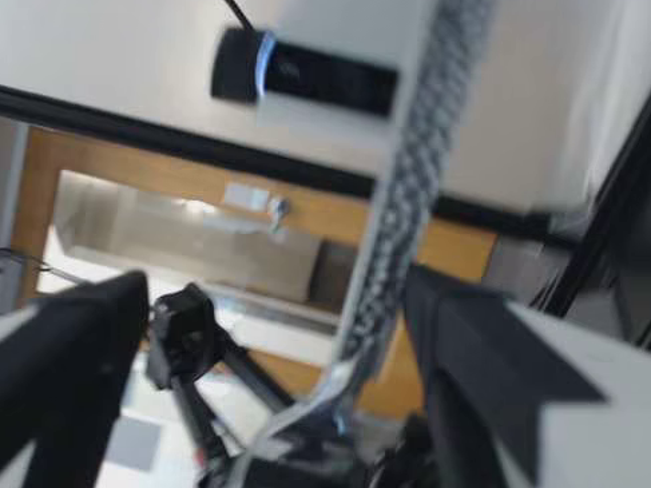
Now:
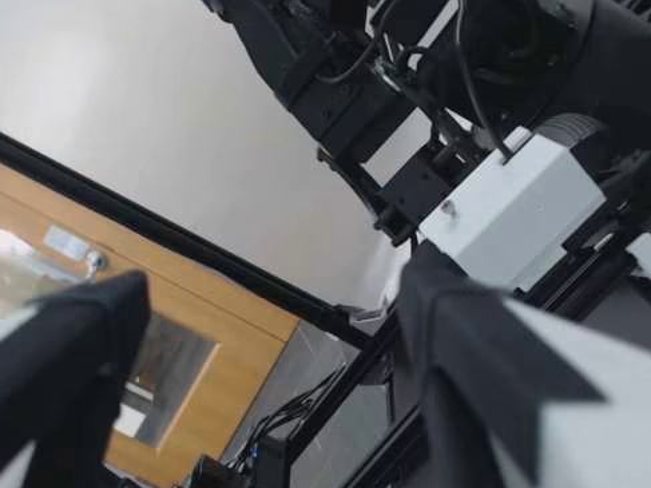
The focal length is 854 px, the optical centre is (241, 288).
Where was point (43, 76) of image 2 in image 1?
[141, 41]
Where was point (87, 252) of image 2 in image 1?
[269, 198]
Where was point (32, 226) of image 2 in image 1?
[210, 188]
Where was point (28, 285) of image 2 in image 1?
[223, 244]
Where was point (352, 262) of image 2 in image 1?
[539, 154]
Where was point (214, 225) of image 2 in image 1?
[366, 152]
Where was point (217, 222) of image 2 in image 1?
[369, 149]
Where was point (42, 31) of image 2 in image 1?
out of view
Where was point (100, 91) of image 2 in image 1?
[205, 39]
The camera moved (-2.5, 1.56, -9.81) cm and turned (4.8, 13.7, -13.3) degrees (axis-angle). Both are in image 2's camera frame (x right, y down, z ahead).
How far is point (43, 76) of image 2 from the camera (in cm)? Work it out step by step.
In image 1: (141, 41)
Lens distortion: small
Corrected for the turn = (141, 41) rotated by (-4.8, -13.7, 13.3) degrees = (-15, 65)
Parallax in x = -15 − 43 = -58 px
Pixels from centre = -15 − 241 = -256 px
Depth = (focal length × move right − pixels from centre × move ahead) / parallax = (854 × (-2.5) − (-256) × (-9.81)) / (-58) = (-2135 − 2511.36) / (-58) = -4646.36 / (-58) = 80.1 cm
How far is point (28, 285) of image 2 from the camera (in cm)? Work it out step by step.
In image 1: (223, 244)
Lens distortion: small
Corrected for the turn = (223, 244) rotated by (-4.8, -13.7, 13.3) degrees = (18, 288)
Parallax in x = 18 − 28 = -10 px
Pixels from centre = 18 − 241 = -223 px
Depth = (focal length × move right − pixels from centre × move ahead) / parallax = (854 × (-2.5) − (-223) × (-9.81)) / (-10) = (-2135 − 2187.63) / (-10) = -4322.63 / (-10) = 432.3 cm
